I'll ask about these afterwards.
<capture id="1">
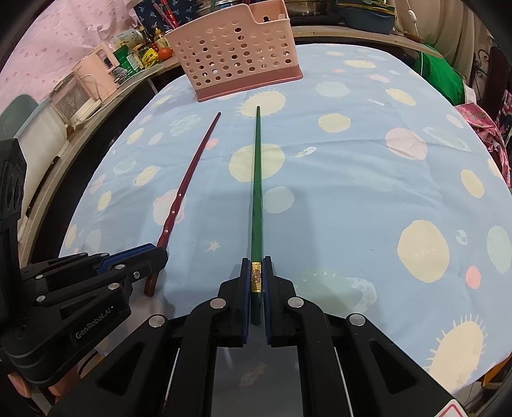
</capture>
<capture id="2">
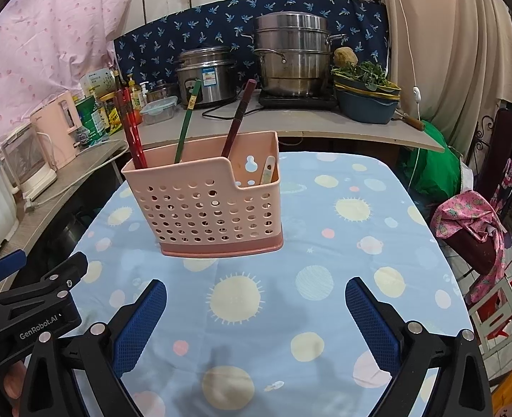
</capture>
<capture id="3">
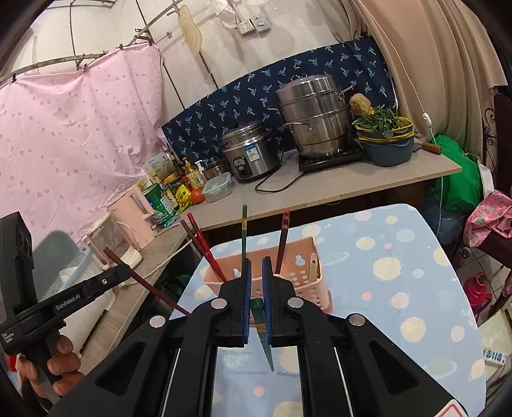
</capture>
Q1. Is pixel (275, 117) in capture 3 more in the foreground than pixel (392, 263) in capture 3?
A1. No.

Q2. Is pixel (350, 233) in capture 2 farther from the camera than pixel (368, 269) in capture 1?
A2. Yes.

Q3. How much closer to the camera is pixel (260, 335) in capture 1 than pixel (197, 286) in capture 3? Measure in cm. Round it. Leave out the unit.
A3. 43

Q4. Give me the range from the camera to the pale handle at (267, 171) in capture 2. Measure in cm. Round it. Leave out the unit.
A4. 28

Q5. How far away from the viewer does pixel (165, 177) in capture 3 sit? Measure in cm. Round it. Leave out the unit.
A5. 116

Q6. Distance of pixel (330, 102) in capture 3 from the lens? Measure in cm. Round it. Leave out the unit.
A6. 61

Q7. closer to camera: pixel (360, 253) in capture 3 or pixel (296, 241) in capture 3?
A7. pixel (296, 241) in capture 3

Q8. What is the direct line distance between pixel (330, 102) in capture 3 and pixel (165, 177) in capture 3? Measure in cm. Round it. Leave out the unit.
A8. 104

